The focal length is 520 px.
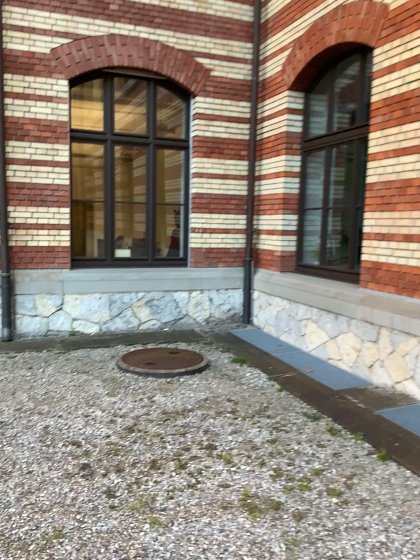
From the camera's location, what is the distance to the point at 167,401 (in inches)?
174

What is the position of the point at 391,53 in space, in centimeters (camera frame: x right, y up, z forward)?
(165, 206, 474)

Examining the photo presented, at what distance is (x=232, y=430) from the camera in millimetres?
3838

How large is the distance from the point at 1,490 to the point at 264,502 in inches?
58.2

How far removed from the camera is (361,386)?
15.6ft

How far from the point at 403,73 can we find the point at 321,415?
3.07 metres

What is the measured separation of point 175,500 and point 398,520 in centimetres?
120

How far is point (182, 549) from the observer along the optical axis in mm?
2459

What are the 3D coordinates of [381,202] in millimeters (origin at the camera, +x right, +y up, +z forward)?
(1628, 736, 4956)

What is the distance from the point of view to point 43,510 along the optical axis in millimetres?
2755

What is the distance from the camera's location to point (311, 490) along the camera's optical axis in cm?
304

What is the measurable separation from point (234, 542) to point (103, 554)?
24.6 inches

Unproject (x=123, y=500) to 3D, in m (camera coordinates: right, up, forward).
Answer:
(-0.48, -1.21, 2.86)

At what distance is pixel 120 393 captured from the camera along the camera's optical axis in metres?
4.56

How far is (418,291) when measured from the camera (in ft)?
15.0

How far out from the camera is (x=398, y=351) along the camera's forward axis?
15.8 ft
